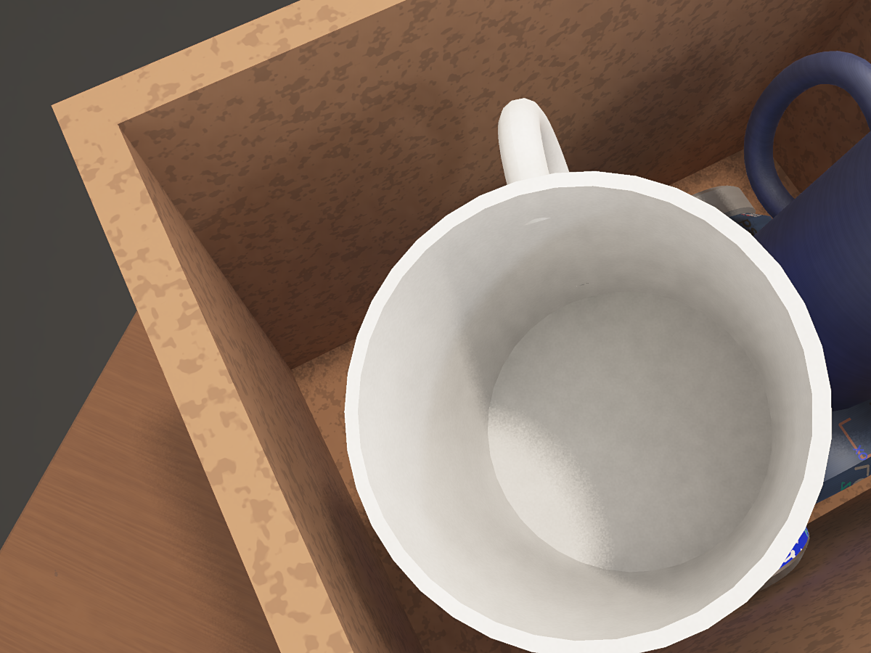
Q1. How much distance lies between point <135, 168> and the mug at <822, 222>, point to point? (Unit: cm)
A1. 19.2 centimetres

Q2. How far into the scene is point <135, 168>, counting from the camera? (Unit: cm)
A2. 18.3 centimetres

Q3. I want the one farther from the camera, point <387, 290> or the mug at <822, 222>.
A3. the mug at <822, 222>

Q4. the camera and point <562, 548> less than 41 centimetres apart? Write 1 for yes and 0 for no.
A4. 1

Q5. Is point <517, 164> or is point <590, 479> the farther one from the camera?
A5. point <590, 479>

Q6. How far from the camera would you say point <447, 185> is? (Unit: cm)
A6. 29.7 centimetres

